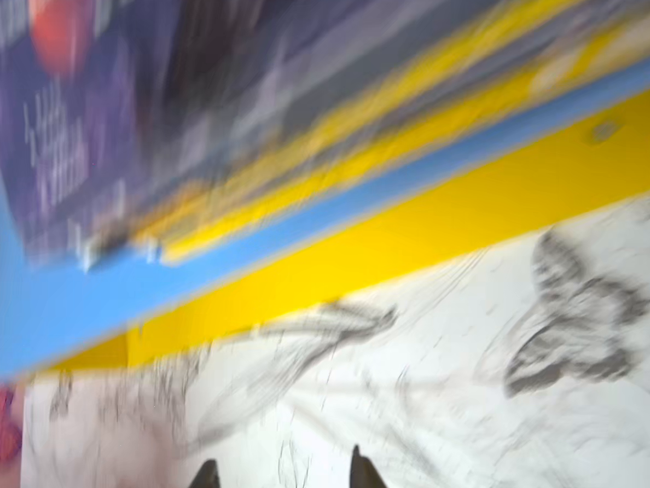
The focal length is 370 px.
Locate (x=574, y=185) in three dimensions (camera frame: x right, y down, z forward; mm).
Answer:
(133, -28, 219)

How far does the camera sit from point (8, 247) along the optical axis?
30.6cm

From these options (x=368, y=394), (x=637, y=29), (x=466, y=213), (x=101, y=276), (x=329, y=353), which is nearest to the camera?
(x=637, y=29)

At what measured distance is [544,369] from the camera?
0.722ft

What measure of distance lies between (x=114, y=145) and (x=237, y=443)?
29.4cm

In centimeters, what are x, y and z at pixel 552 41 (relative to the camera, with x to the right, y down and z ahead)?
(4.9, -4.1, 9.0)

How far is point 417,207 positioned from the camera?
0.853ft

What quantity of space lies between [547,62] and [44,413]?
2.294ft

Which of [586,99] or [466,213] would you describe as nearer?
[586,99]

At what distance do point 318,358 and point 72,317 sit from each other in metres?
0.179

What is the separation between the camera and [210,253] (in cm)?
16.8

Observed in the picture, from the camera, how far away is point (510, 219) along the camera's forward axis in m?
0.232

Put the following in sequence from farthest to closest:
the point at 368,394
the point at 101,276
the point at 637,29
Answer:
the point at 368,394 > the point at 101,276 > the point at 637,29

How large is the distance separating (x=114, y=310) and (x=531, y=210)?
24.6cm

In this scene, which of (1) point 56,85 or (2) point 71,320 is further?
(2) point 71,320

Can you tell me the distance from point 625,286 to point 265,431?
26.1 centimetres

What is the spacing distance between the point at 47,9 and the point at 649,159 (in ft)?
0.857

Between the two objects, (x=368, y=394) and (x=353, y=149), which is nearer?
(x=353, y=149)

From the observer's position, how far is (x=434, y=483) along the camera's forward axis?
0.236m

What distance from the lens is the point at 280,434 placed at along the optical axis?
297 mm

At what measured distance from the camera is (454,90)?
98 millimetres

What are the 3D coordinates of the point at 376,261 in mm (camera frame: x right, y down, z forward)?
(35, 12, 269)

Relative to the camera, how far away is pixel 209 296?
1.137 ft
